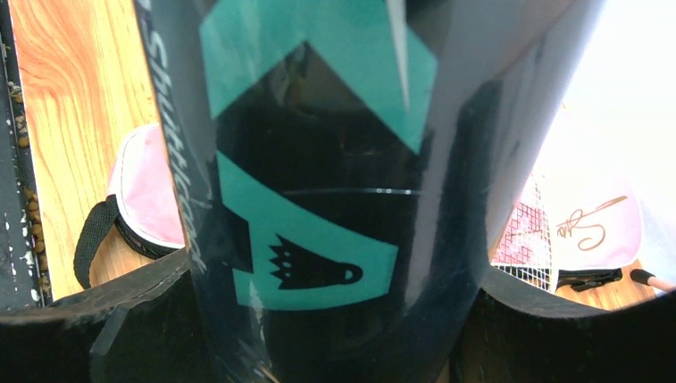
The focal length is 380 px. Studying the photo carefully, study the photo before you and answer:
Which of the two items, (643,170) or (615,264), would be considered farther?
(643,170)

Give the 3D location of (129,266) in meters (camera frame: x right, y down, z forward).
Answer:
(-0.143, 0.051, 0.265)

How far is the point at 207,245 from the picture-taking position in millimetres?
64

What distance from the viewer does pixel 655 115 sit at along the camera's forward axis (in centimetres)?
55.0

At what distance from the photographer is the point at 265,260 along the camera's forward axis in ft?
0.199

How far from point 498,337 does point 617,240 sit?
57.7cm

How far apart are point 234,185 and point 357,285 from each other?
0.025 m

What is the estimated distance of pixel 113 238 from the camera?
26.4cm

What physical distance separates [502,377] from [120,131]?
1.003 ft

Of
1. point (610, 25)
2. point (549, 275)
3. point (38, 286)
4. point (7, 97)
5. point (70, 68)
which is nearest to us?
point (38, 286)

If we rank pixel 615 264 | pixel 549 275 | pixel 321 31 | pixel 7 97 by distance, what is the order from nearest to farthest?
pixel 321 31
pixel 7 97
pixel 549 275
pixel 615 264

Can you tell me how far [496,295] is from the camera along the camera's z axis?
0.078 m

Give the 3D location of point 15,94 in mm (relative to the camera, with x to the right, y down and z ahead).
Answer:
(-225, -68, 267)

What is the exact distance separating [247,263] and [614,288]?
0.618 meters

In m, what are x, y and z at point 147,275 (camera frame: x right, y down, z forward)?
(-0.046, 0.020, 0.094)

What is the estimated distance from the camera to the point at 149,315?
82 millimetres

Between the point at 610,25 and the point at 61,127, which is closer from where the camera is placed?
the point at 61,127

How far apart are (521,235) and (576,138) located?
0.225m

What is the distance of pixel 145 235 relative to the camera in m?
0.254

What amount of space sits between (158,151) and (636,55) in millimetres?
659

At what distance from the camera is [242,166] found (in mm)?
52

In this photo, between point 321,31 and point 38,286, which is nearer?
point 321,31

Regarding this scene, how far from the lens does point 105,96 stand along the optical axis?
0.294 metres
